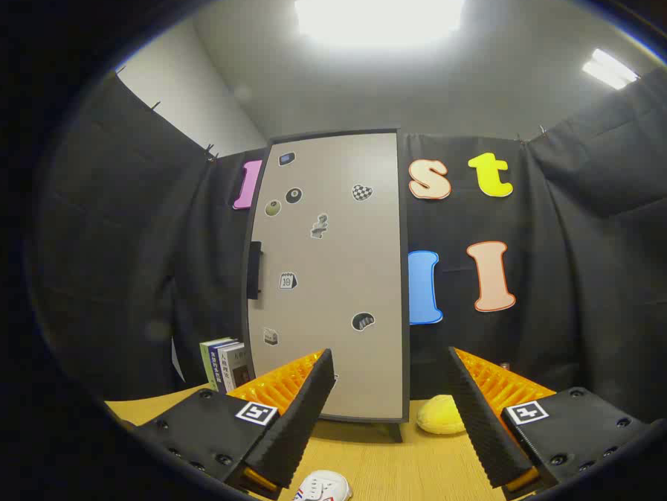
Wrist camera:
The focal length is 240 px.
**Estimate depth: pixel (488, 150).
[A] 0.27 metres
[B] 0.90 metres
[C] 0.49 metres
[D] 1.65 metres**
B

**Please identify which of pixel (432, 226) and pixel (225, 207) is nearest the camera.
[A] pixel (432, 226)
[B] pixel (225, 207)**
A

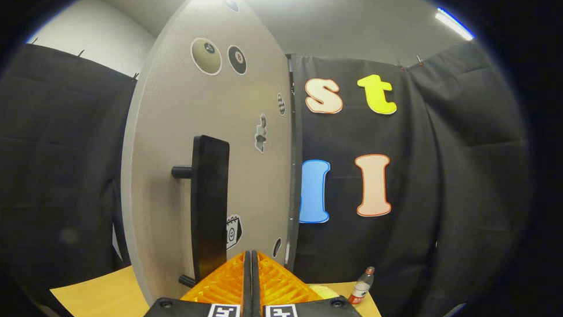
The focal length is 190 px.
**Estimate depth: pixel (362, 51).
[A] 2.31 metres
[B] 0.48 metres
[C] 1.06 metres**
C

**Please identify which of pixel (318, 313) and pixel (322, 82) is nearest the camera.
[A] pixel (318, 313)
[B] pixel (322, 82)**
A

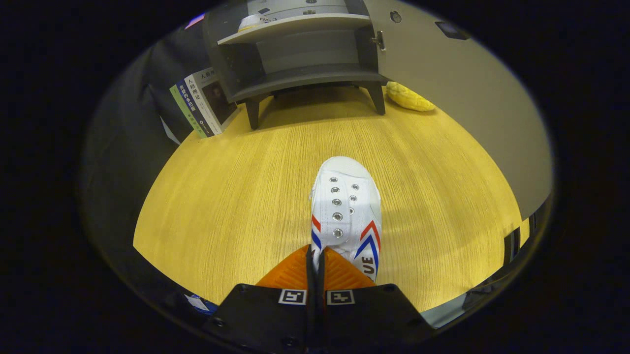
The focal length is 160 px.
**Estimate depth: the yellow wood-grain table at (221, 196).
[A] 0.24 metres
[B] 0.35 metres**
A

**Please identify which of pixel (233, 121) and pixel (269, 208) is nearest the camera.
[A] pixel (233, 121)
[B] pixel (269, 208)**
B

